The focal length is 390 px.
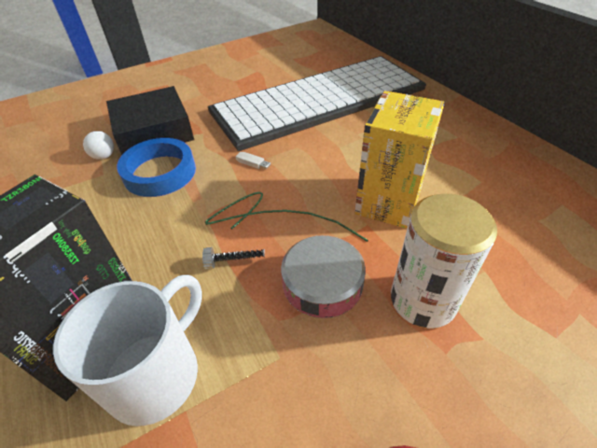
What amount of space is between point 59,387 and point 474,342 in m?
0.37

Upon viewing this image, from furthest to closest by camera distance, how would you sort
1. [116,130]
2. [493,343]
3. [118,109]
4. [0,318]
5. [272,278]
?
1. [118,109]
2. [116,130]
3. [272,278]
4. [493,343]
5. [0,318]

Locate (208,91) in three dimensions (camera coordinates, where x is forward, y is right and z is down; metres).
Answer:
(0.706, -0.164, -0.240)

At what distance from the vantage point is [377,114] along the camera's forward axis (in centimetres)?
40.3

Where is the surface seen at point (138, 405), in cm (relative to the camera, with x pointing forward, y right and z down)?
(29.3, -12.1, 13.7)

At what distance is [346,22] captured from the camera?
86.0 cm

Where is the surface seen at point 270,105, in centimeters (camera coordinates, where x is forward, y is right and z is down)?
(63.4, -4.5, -19.3)

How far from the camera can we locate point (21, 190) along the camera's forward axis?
0.29 metres

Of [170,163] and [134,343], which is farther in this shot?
[170,163]

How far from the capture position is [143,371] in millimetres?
268

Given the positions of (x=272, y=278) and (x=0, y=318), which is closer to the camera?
(x=0, y=318)

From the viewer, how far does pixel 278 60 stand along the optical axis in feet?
2.58

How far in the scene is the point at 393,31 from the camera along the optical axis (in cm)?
75.1

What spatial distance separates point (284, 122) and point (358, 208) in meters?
0.21

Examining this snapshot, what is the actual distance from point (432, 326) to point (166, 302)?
24.2 centimetres

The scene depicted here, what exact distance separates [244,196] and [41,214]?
0.26 metres

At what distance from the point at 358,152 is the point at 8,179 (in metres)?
0.50

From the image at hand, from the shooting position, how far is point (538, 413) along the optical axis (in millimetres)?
321

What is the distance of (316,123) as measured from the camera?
616 millimetres

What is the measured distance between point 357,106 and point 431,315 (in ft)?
1.29

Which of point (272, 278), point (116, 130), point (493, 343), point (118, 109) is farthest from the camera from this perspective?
point (118, 109)

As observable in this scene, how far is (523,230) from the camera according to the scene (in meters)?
0.46
